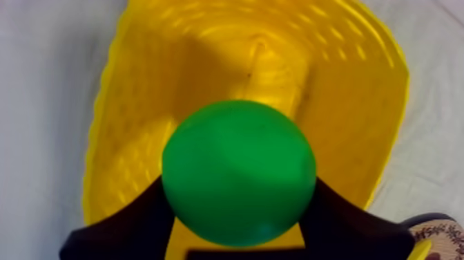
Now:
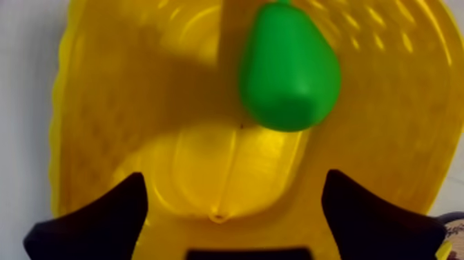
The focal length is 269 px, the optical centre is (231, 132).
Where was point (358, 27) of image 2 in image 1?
[325, 43]
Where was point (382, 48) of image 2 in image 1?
[345, 58]
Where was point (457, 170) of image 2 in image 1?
[436, 173]
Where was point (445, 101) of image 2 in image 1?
[389, 96]
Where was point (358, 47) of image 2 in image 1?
[327, 59]
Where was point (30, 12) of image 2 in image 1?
[69, 23]
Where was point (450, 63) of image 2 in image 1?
[392, 66]
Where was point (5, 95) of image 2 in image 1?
[43, 89]
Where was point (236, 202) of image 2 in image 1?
hidden
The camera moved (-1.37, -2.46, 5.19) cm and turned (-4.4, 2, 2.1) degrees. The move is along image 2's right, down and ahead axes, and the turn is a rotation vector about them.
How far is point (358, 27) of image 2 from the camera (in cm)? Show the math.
Match in image 1: (325, 43)
Lens distortion: too large to triangulate
Estimated depth ≈ 15.3 cm
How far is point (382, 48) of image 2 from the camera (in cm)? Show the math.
Match in image 1: (345, 58)
Lens distortion: too large to triangulate
Estimated depth ≈ 14.7 cm
